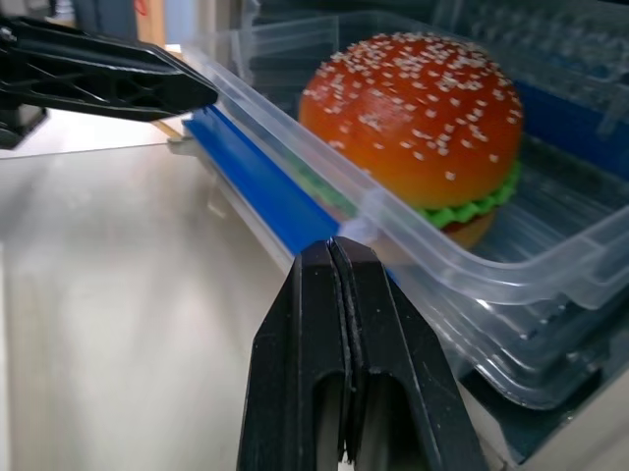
how far away is the blue clip at (257,185) from point (181,357)
Measure in cm. No need to be exact.

9 cm

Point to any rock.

I don't see any rock in this image.

